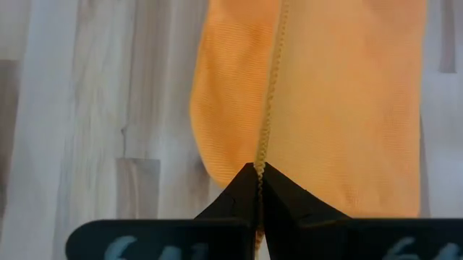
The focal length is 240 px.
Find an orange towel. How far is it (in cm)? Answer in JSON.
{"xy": [341, 126], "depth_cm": 19.7}
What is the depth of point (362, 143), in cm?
19.6
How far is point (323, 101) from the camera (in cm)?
19.8
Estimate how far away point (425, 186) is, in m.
0.203
